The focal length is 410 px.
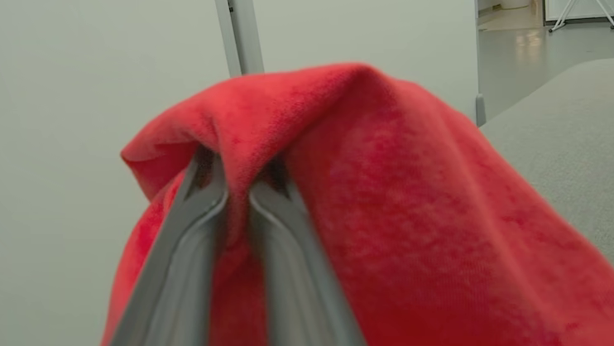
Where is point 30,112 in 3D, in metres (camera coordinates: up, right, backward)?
(0.074, -0.355, -0.467)

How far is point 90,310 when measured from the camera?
585 mm

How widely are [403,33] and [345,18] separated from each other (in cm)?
22.0

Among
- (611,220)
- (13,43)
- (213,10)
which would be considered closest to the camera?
(13,43)

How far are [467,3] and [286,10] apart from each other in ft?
2.386

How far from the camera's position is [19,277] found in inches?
19.65

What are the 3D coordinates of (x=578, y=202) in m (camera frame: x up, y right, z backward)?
(-0.031, 0.306, -0.534)

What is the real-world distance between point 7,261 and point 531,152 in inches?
29.70

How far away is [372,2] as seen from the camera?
36.22 inches

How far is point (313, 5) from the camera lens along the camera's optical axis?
0.796 meters

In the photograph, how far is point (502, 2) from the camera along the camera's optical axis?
4.053 m

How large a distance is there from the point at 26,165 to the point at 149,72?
0.718ft

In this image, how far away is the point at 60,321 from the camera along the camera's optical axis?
1.815 ft

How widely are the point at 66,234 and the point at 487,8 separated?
4.431 metres

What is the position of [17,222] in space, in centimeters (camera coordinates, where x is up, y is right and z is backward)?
(-7.0, -37.6, -48.4)

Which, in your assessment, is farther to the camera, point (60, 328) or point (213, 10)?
point (213, 10)

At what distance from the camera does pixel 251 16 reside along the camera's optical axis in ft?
2.297

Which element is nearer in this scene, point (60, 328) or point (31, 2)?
point (31, 2)

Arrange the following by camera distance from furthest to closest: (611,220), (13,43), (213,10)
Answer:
(213,10)
(611,220)
(13,43)

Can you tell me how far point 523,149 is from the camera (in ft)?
2.264

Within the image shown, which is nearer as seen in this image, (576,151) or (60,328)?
(60,328)

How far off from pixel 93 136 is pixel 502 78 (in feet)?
7.723

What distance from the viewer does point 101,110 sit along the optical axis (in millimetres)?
538
